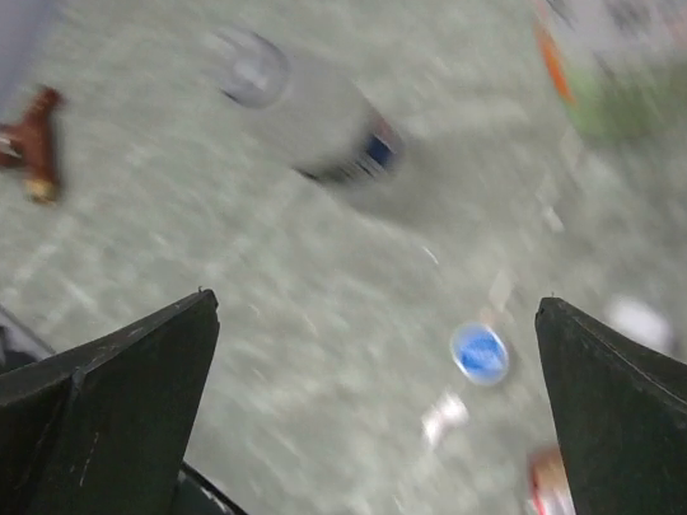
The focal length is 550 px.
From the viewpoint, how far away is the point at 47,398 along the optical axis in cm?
8.4

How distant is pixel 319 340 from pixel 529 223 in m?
0.154

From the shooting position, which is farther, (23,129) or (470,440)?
(23,129)

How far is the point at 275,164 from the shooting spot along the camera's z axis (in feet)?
1.335

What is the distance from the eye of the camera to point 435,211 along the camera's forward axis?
1.137ft

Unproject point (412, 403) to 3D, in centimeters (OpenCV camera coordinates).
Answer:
(4.3, 8.8, 33.4)

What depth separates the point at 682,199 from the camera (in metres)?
0.284

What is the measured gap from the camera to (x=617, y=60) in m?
0.213

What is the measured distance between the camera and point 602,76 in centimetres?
23.1

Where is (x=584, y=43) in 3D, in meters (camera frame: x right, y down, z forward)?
(0.098, -0.087, 0.212)

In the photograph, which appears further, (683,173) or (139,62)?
(139,62)

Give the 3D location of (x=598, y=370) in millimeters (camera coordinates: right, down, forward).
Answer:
(48, 21, 100)

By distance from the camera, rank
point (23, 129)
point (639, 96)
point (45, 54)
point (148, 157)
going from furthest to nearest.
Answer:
point (45, 54) > point (23, 129) > point (148, 157) > point (639, 96)

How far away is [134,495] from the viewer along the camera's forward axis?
110mm

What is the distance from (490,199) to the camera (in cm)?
33.2

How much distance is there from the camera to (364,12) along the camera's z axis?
1.294 ft

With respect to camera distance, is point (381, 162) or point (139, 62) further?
point (139, 62)

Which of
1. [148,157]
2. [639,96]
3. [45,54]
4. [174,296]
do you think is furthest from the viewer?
[45,54]

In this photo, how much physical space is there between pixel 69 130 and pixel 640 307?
0.484 m

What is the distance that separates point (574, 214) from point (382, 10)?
20.1cm

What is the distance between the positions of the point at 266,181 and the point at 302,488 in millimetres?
211

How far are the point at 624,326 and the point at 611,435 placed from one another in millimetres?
195

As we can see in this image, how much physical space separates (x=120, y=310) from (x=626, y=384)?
0.425 metres
